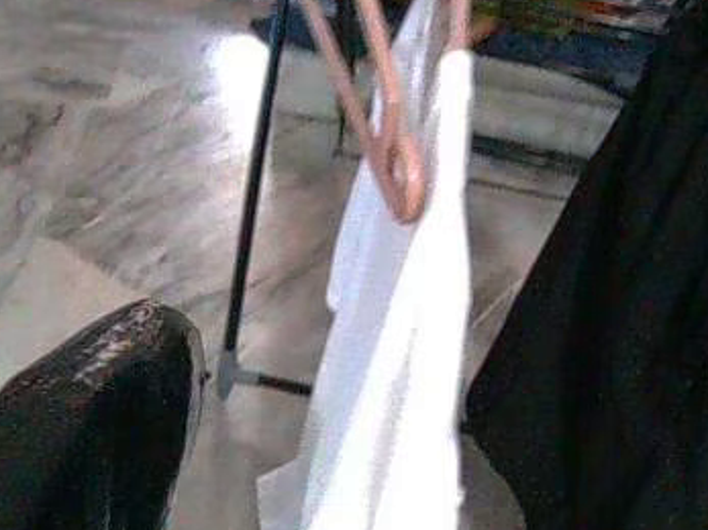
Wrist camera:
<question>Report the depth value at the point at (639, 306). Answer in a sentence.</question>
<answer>Looking through the camera, the point at (639, 306) is about 50.8 cm away.</answer>
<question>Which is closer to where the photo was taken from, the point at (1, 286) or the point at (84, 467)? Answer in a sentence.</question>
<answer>Looking at the point at (1, 286) and the point at (84, 467), the camera sits closer to the point at (84, 467).</answer>
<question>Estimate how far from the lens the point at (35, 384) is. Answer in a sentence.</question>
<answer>The point at (35, 384) lies at roughly 7.7 cm from the camera.</answer>
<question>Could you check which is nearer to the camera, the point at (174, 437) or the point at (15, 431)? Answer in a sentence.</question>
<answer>Of the point at (174, 437) and the point at (15, 431), the one in front from the camera's view is the point at (15, 431).</answer>
